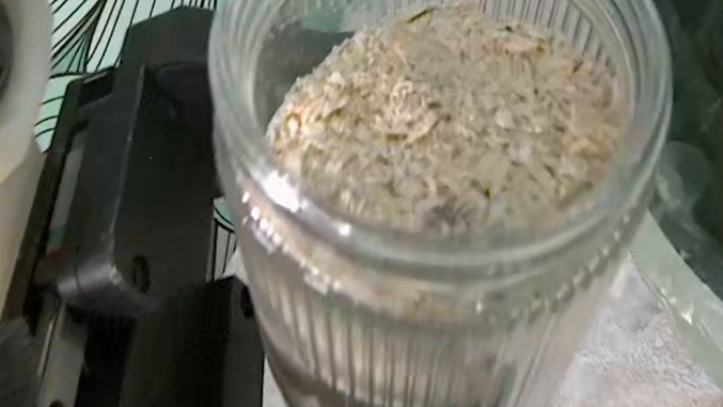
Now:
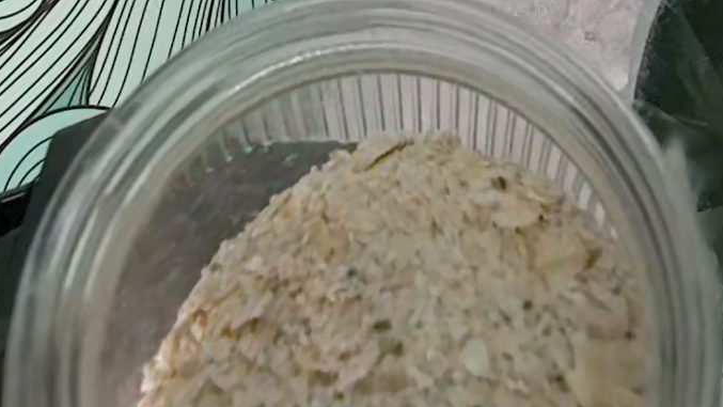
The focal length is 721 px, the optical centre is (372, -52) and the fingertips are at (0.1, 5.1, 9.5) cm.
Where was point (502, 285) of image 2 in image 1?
[517, 82]
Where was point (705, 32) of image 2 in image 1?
out of view
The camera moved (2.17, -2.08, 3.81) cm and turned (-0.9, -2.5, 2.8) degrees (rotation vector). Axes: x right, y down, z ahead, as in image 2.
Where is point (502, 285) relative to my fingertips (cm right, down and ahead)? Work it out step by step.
Match in image 1: (517, 82)
Lens distortion: small
With the camera's turn undone = (517, 82) rotated by (0.9, 2.5, -2.8) degrees = (556, 64)
Shift in y = 64 − 285 = -221 px
Pixels from centre = 64 − (-52) = 116 px
Depth = (focal length × move down − pixels from centre × move ahead) ÷ shift = (721 × (-2.08) − 116 × 3.81) ÷ (-221) = (-1499.68 − 441.96) ÷ (-221) = -1941.64 ÷ (-221) = 8.8 cm
Right of the camera ≈ 1.6 cm
Down from the camera ≈ 3.8 cm
Offset = (right, down, depth) − fingertips = (1.6, 3.8, 8.8) − (0.1, 5.1, 9.5) = (1.5, -1.3, -0.7) cm
Is that point where the fingertips would close? maybe
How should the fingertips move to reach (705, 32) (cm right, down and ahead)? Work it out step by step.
Match in image 1: out of view, so can't triangulate
Depth by eye ≈ 26.1 cm
Right of the camera ≈ 12.0 cm
Down from the camera ≈ 2.8 cm
Offset = (right, down, depth) − fingertips = (12.0, 2.8, 26.1) − (0.1, 5.1, 9.5) = (11.9, -2.3, 16.6) cm
Is that point where the fingertips would close? no
